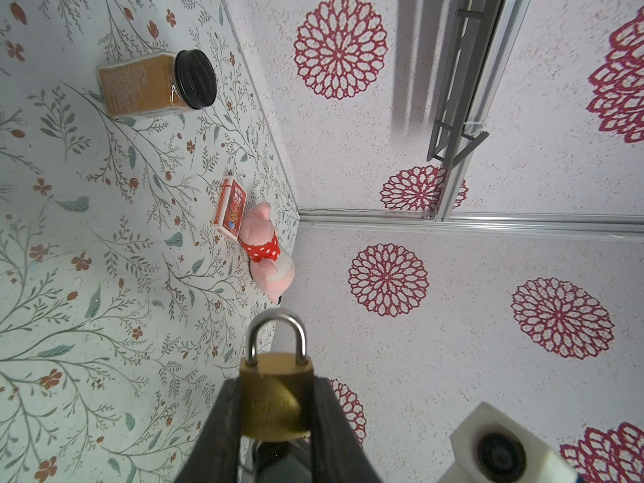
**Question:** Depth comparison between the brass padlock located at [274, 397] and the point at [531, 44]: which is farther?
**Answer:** point at [531, 44]

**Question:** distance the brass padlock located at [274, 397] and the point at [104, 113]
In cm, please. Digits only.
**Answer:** 29.6

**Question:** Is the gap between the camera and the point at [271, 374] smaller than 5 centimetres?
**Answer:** Nope.

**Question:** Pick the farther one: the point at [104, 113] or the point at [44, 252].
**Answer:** point at [104, 113]

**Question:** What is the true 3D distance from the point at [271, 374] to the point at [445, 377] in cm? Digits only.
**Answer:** 69.5

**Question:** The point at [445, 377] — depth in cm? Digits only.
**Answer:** 66.9

